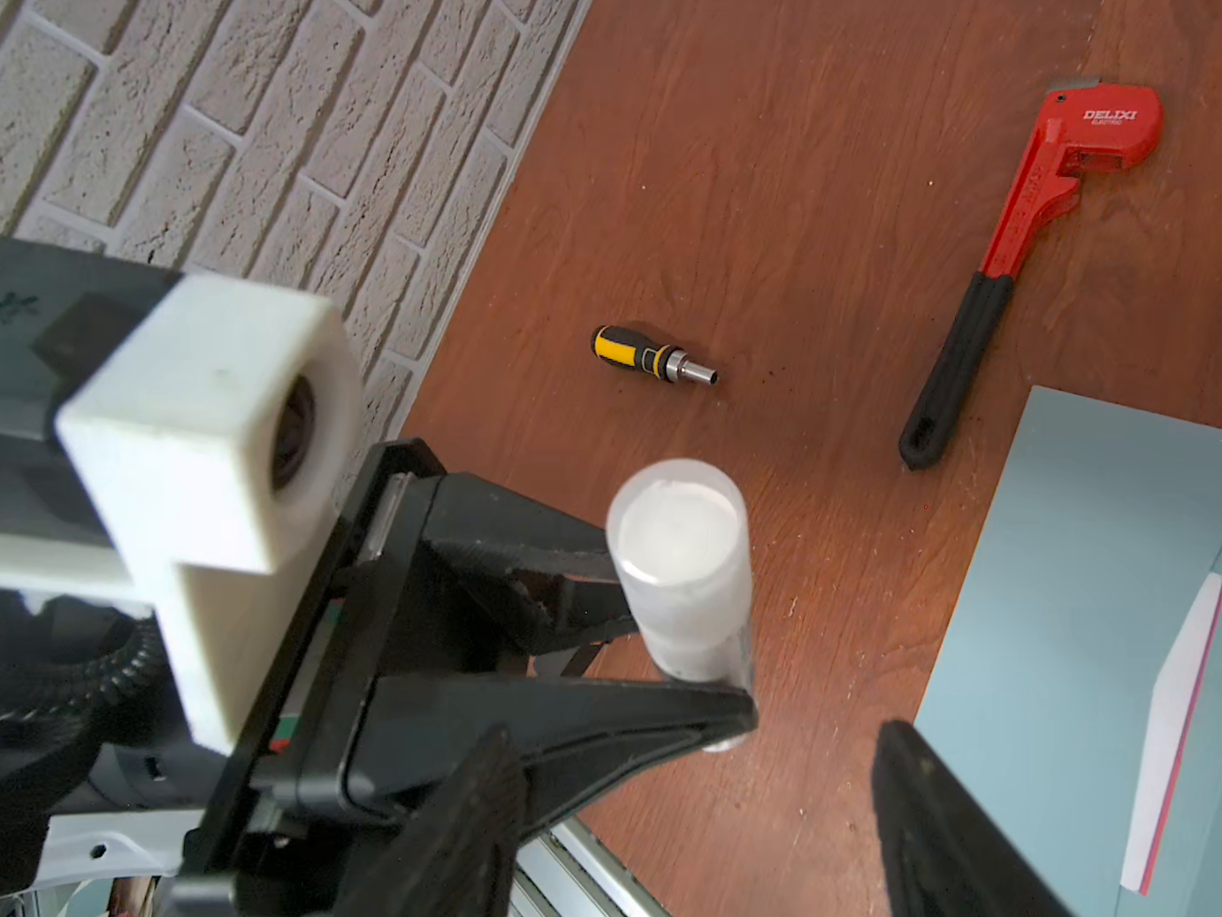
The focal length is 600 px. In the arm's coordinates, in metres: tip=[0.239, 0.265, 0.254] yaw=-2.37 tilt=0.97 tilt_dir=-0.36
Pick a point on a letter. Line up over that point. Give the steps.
Letter: pixel (1174, 745)
Going straight down, the gripper lands at: (955, 694)
Error right in the picture ≈ 0.082 m
Error up in the picture ≈ -0.017 m
Picture right, in the arm's axes = (cos(yaw), sin(yaw)) = (cos(-2.37), sin(-2.37)) = (-0.717, -0.697)
Picture up, in the arm's axes = (-sin(yaw), cos(yaw)) = (0.697, -0.717)
Move = error right * picture right + error up * picture up = 0.082 * (-0.717, -0.697) + (-0.017) * (0.697, -0.717) = (-0.071, -0.045) m
Target = tip + move = (0.239, 0.265) + (-0.071, -0.045) = (0.168, 0.220) m
Length of the move = sqrt((-0.071)^2 + (-0.045)^2) = 0.084 m
Lined up before the move (within 0.02 m)? 0.084 >= 0.02, so no
